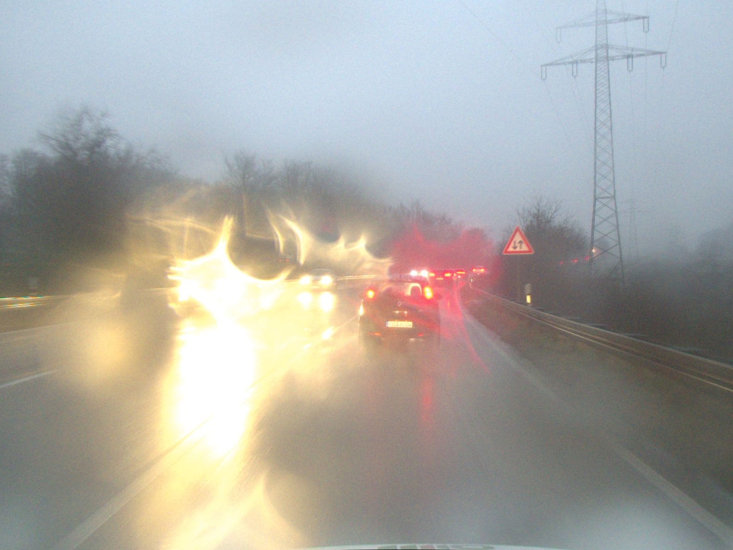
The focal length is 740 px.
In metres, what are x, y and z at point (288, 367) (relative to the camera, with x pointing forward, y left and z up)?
(11.66, 1.22, -1.39)

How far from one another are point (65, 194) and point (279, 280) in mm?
17236

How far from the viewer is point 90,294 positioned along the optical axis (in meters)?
24.6

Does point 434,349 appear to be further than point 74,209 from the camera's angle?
No

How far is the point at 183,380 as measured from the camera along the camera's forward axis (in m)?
10.1

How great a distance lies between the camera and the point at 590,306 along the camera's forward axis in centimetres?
2505

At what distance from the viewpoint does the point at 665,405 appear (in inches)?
313

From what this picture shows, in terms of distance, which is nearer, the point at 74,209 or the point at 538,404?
the point at 538,404

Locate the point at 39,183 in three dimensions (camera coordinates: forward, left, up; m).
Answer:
(38.02, 16.46, 4.42)

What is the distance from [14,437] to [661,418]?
6294 mm

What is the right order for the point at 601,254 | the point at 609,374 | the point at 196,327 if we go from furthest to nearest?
the point at 196,327
the point at 601,254
the point at 609,374

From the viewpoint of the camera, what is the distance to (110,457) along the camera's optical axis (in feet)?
19.7

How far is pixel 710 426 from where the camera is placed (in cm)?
698

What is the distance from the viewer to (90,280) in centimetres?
2502

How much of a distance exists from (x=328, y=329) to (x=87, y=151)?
90.5 feet

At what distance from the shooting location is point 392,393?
44.8ft

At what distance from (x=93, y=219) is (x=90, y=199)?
1.09m

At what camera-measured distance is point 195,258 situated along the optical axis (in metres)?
36.5

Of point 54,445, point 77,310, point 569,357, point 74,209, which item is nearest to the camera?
point 54,445

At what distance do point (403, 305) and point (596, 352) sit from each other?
3.55m

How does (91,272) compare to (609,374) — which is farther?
(91,272)

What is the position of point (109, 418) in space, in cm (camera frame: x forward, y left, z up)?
(759, 259, -138)

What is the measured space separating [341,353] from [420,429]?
6.43 metres
